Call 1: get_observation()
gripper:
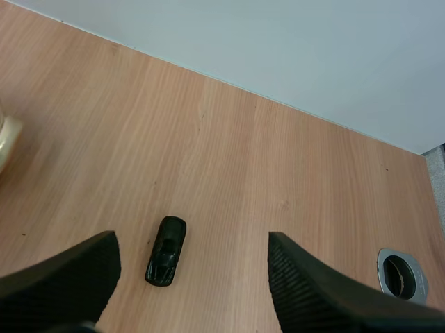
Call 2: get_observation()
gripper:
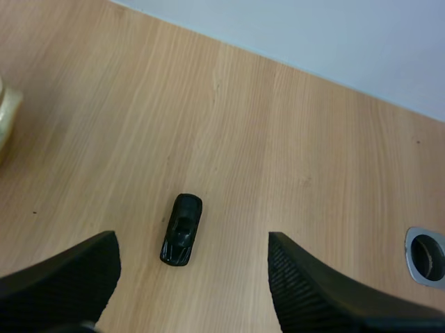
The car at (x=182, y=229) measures 3 centimeters across.
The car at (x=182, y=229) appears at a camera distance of 25 centimeters.
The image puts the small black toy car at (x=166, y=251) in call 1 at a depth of 26 centimeters.
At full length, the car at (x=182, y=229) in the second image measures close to 7 centimeters.
